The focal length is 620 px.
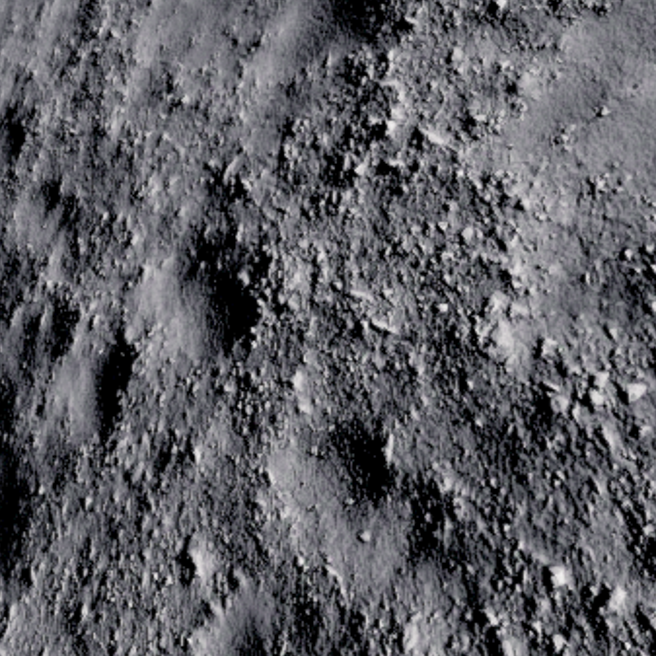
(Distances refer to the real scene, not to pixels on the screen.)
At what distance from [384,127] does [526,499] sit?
221 centimetres

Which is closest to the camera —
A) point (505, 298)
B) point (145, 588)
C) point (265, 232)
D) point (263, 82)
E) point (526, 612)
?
point (526, 612)

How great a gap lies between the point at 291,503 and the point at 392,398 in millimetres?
712

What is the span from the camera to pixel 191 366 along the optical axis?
374cm

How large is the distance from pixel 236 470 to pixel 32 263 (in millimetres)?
3125

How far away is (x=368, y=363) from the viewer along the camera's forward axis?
3066 mm

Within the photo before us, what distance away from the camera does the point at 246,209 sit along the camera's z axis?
4.00 m

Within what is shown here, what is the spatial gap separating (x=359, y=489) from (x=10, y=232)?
4.45 meters

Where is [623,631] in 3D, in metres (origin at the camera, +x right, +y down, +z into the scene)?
(1.00, 1.03, 2.12)

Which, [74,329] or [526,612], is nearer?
[526,612]

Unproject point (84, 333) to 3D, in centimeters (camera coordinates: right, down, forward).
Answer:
(-175, 4, 448)

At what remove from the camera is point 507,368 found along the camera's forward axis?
2.68 metres

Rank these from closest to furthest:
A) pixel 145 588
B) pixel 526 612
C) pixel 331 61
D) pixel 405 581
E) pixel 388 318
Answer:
pixel 526 612, pixel 405 581, pixel 388 318, pixel 145 588, pixel 331 61

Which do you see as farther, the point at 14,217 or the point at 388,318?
the point at 14,217

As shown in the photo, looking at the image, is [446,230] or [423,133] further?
[423,133]

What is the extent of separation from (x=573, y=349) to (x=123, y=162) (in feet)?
12.9

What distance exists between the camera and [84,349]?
441 centimetres

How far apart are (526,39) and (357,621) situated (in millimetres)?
2975

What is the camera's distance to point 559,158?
2913 mm

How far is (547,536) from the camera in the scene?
2353 mm

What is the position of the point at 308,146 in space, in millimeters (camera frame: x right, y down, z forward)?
(-122, -1134, 3896)

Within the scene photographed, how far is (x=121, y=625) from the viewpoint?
10.8 feet

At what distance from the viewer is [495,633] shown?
2329 mm
